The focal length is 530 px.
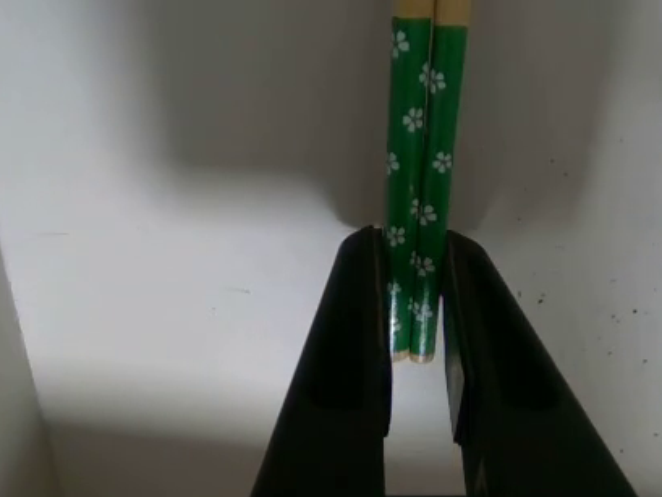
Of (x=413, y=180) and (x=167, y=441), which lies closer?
(x=413, y=180)

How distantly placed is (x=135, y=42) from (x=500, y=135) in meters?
0.084

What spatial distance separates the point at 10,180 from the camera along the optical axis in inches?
5.43

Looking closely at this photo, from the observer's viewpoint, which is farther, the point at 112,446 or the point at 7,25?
the point at 112,446

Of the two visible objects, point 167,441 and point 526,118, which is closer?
point 526,118

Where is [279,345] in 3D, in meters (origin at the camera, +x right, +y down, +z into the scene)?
(-0.015, 0.029, 0.158)

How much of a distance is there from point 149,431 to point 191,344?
44mm

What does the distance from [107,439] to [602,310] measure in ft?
0.544

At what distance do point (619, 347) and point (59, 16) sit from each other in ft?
0.543

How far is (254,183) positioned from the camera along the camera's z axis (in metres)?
0.134

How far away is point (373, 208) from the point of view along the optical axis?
13.3 centimetres

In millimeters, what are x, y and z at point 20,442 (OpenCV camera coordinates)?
(-96, 61, 171)

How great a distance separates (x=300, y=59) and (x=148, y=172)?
0.047 meters

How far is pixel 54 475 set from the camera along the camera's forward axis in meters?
0.192

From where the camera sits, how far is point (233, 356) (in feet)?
0.533

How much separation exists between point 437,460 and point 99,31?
147 mm

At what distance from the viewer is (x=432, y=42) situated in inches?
4.25

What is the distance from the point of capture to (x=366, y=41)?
0.377 ft

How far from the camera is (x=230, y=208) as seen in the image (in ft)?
0.451

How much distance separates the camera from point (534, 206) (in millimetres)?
131

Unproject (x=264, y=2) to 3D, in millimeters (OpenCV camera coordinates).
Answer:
(-14, -52, 114)
